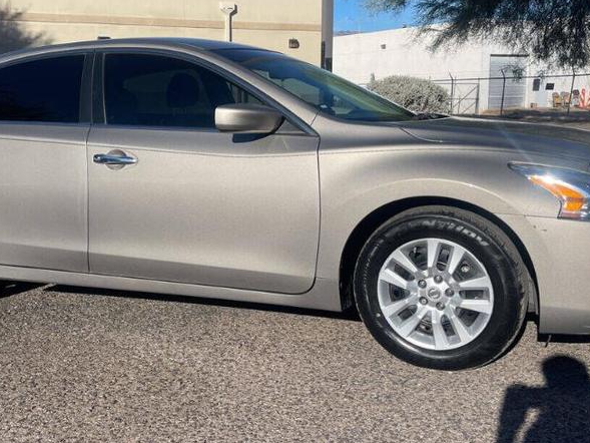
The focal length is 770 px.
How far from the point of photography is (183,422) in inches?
129

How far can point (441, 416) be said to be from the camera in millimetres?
3354

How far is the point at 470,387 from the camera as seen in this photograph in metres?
3.65

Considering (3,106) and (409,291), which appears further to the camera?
(3,106)

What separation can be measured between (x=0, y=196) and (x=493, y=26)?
67.3ft

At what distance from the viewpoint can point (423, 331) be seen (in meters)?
3.87

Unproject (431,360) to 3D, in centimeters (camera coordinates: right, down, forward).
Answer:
(65, 66, 381)

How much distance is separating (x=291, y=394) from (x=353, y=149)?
123cm

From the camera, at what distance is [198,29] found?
110ft

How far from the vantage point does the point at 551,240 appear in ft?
11.7

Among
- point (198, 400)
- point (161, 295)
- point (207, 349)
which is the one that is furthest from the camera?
point (161, 295)

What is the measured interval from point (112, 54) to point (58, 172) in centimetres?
78

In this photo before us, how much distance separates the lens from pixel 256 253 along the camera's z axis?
4027mm

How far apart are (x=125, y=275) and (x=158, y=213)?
43 cm

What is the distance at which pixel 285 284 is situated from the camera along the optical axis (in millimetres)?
4020

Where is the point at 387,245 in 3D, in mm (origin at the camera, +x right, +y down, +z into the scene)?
(447, 113, 3818)

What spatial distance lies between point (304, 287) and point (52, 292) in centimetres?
208

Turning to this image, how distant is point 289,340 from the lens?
427cm

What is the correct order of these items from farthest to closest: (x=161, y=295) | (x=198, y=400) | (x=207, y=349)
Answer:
(x=161, y=295) > (x=207, y=349) > (x=198, y=400)

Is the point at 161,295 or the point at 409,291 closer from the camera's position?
the point at 409,291

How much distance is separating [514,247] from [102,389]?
2.02 metres

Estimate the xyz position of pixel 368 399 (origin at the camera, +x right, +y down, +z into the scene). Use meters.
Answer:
(0.32, 0.79, 3.51)
